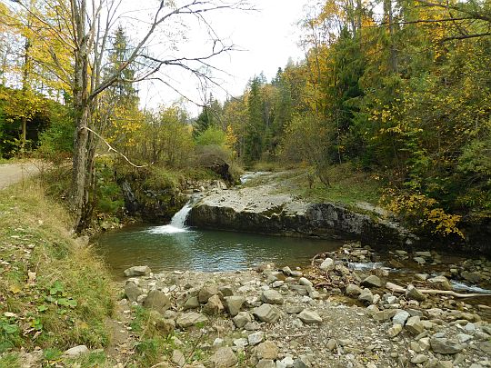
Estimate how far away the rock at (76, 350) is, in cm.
288.9
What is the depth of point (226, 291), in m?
5.83
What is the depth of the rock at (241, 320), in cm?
481.6
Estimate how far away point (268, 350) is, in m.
3.98
